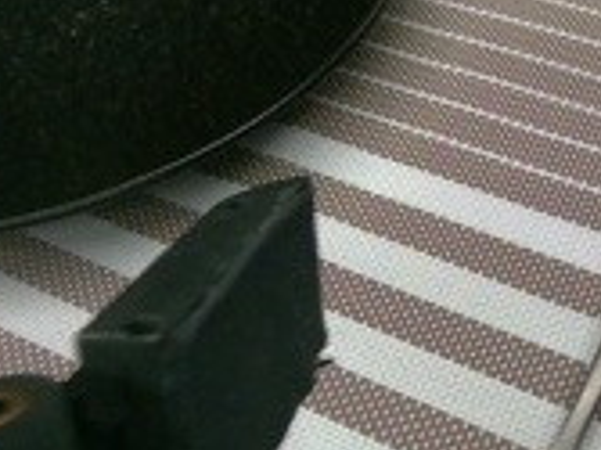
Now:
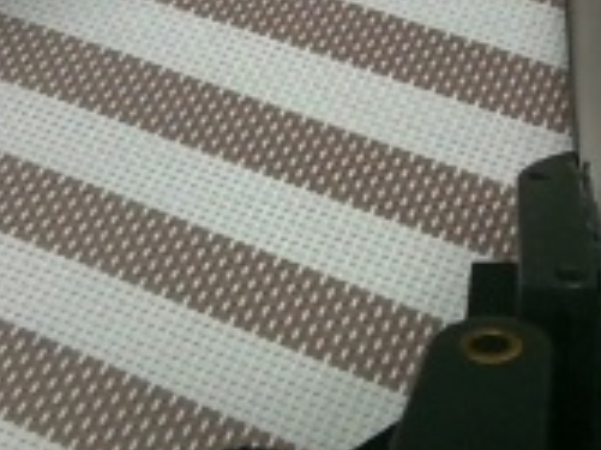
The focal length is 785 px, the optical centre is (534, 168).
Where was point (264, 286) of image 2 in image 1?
[416, 419]
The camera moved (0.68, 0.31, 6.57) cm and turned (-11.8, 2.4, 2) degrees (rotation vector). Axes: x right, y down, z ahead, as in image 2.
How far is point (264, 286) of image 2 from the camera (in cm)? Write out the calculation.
Same point in image 1: (416, 419)
Lens distortion: small
With the camera's turn undone = (416, 419) rotated by (11.8, -2.4, -2) degrees = (394, 255)
Disparity in x = 394 - 264 = 130 px
Pixels from centre = 394 - 534 = -140 px
Depth = (focal length · move right - pixels from centre · move ahead) / disparity = (785 · 0.68 - (-140) · 6.57) / 130 = (533.8 - (-919.8)) / 130 = 1453.6 / 130 = 11.2 cm
